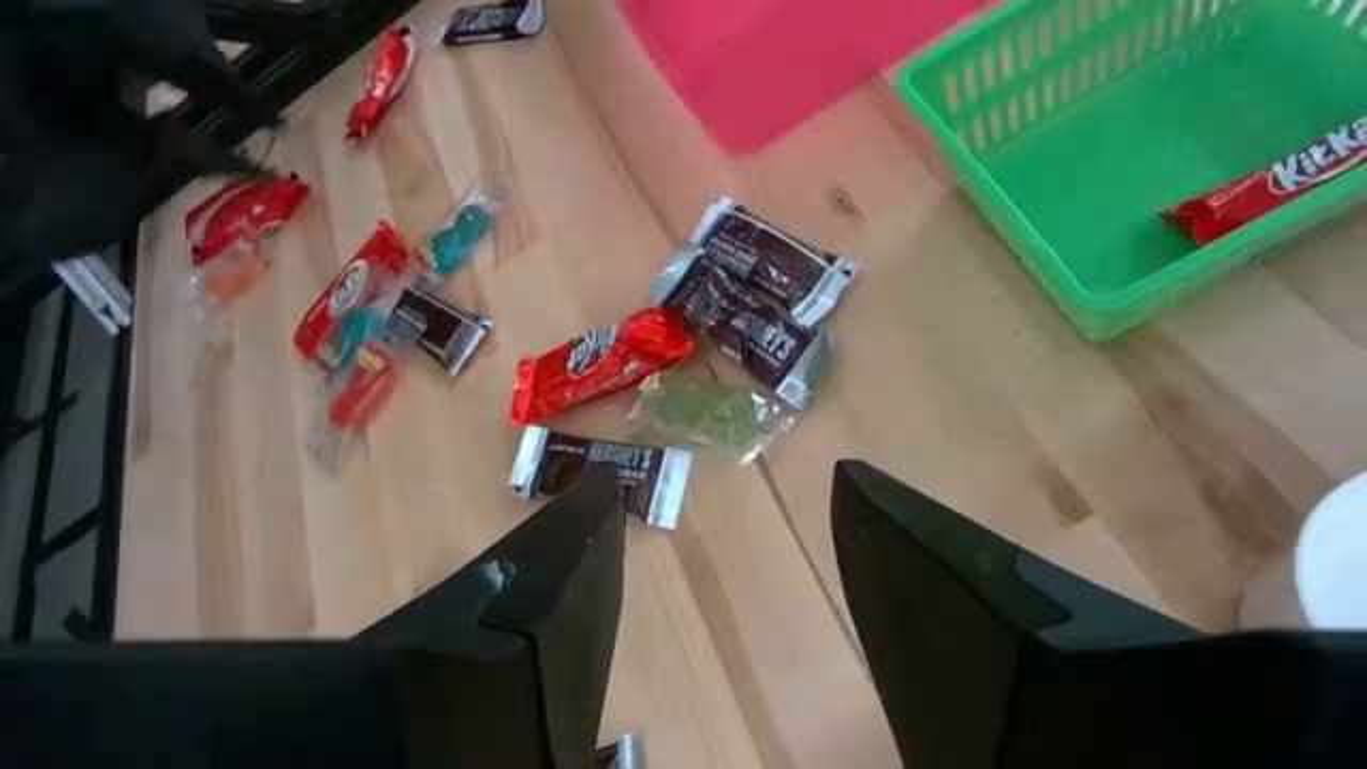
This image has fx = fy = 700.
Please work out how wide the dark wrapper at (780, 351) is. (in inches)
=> About 1.0 in.
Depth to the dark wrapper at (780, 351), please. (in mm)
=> Looks like 267 mm.
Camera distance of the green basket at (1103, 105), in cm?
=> I'd say 25.9 cm.
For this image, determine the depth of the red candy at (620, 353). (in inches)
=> I'd say 11.3 in.
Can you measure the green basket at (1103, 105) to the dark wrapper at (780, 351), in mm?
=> Just about 152 mm.
